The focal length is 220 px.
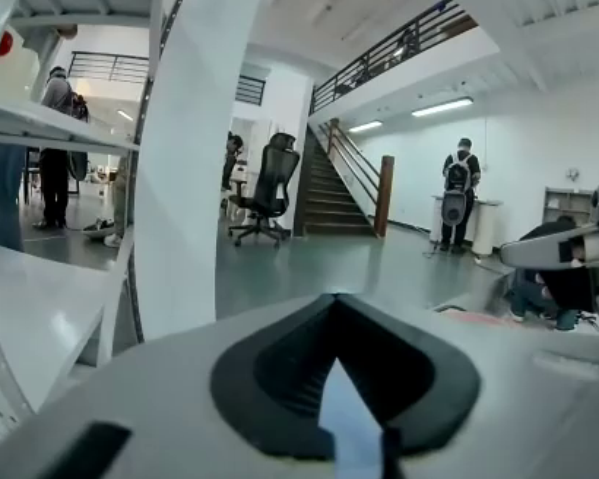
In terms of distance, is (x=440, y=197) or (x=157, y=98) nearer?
(x=157, y=98)

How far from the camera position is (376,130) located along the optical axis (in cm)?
471.9

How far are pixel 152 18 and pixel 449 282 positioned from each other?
7.732 feet

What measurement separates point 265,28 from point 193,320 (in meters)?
7.704

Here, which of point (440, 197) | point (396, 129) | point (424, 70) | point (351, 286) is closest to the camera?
point (351, 286)

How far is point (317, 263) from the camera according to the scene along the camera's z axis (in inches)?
77.65

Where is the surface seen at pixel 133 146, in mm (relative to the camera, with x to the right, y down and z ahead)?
(-427, -209, 464)

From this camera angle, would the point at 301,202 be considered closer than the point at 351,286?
No

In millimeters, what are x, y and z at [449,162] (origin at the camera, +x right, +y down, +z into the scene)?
(1979, -947, 2375)

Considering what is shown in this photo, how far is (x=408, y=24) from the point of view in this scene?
7.332 feet

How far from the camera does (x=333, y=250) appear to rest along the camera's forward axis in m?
2.376

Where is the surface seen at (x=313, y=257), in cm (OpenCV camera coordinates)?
(12.9, 17.5, 210.9)

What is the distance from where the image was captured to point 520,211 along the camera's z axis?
2138mm

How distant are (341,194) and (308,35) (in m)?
5.797

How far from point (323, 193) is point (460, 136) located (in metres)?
2.586

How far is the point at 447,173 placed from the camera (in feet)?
7.722

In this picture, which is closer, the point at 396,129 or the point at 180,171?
the point at 180,171

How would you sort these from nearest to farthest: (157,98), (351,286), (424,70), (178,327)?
1. (157,98)
2. (178,327)
3. (351,286)
4. (424,70)

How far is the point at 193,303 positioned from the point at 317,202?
2898mm

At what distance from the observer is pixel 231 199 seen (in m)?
2.240

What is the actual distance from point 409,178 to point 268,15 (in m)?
6.499

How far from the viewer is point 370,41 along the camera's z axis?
4.724 meters

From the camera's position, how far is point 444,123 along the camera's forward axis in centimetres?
303.1
